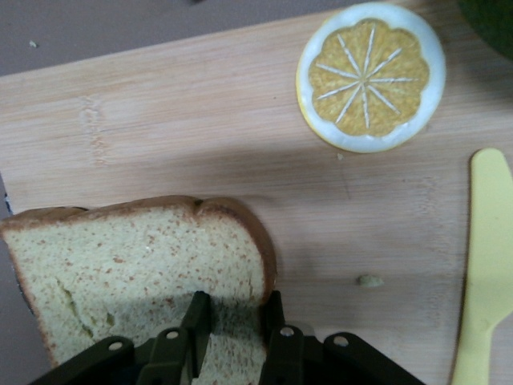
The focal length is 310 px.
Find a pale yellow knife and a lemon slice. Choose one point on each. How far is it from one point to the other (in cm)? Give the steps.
Pale yellow knife: pixel (489, 288), depth ~ 13.7 cm
Lemon slice: pixel (371, 74), depth ~ 12.5 cm
Offset in the image plane ~ 10.7 cm
Depth offset = 13.7 - 12.5 = 1.2 cm
Total distance = sqrt(offset in the image plane**2 + depth offset**2) = sqrt(10.7**2 + 1.2**2) = 10.8 cm
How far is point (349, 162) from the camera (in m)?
0.139
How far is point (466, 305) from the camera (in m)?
0.141
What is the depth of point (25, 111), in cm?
16.7
